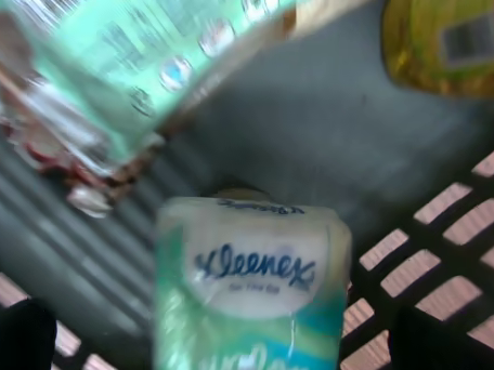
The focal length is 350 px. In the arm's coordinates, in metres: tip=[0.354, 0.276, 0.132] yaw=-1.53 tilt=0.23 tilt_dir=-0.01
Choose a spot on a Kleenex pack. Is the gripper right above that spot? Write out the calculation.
Kleenex pack: at (249, 292)
Going straight down, the gripper lands at: (215, 319)
Offset right in the image ≈ 0.008 m
Offset up in the image ≈ 0.010 m
Image right, in the arm's axes = (cos(yaw), sin(yaw)) = (cos(-1.53), sin(-1.53)) = (0.041, -0.999)
Image up, in the arm's axes = (-sin(yaw), cos(yaw)) = (0.999, 0.041)
Move = offset right × image right + offset up × image up = 0.008 × (0.041, -0.999) + 0.010 × (0.999, 0.041) = (0.010, -0.008) m
Target = tip + move = (0.354, 0.276) + (0.010, -0.008) = (0.364, 0.268) m
Distance to move = √(0.010² + (-0.008)²) = 0.013 m
Lined up (within 0.02 m)? 0.013 < 0.02, so yes
